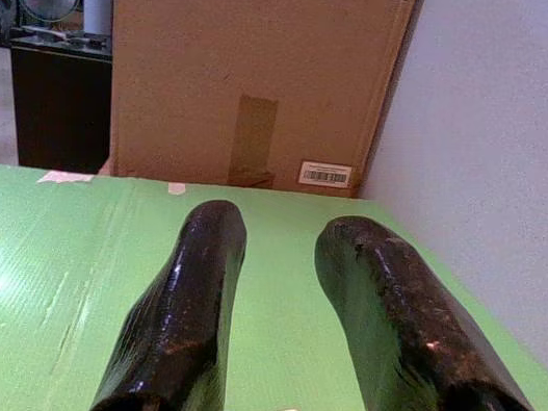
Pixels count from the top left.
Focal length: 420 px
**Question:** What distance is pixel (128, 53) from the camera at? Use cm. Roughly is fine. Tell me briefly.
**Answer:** The depth of pixel (128, 53) is 45 cm.

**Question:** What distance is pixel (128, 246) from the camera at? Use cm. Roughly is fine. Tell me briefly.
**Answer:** The depth of pixel (128, 246) is 34 cm.

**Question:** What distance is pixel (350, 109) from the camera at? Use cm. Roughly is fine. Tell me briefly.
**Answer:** The depth of pixel (350, 109) is 54 cm.

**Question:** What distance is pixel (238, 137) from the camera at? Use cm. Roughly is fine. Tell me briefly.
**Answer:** The depth of pixel (238, 137) is 51 cm.

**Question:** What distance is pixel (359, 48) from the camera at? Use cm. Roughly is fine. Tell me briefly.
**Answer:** The depth of pixel (359, 48) is 50 cm.

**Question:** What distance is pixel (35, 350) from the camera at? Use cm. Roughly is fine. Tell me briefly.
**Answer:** The depth of pixel (35, 350) is 22 cm.

